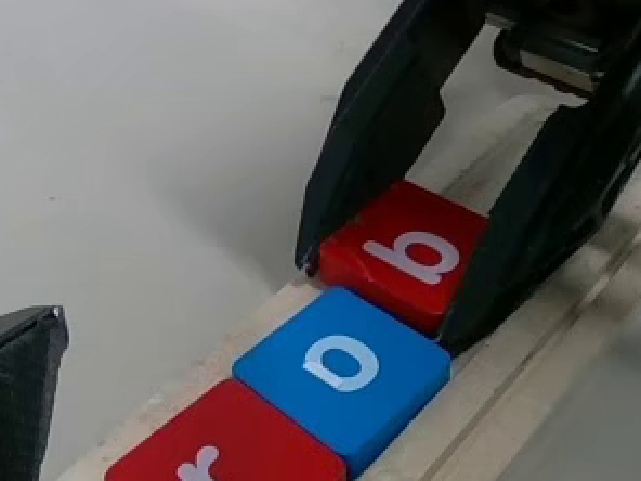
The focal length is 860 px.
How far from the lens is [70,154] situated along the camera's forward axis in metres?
0.234

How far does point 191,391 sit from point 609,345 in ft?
0.272

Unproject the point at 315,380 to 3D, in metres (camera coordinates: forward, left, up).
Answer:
(0.155, 0.001, -0.026)

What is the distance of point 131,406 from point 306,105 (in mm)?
112

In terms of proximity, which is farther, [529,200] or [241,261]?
[241,261]

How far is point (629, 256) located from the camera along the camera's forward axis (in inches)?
7.36

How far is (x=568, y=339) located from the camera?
16.9cm

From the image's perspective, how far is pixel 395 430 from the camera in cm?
15.1

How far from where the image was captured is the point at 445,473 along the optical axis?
14.7cm

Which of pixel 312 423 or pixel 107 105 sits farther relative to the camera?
pixel 107 105

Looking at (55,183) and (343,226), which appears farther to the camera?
(55,183)

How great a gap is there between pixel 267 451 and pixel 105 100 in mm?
145

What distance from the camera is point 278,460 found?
0.469 ft

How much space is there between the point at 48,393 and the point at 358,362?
7.2 centimetres

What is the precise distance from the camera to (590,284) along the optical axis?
0.181 m

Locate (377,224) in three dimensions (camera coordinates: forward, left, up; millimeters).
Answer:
(184, -12, 3)

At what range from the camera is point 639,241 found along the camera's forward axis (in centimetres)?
19.0

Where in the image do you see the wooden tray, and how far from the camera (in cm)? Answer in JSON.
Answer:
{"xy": [460, 479], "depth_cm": 14.6}
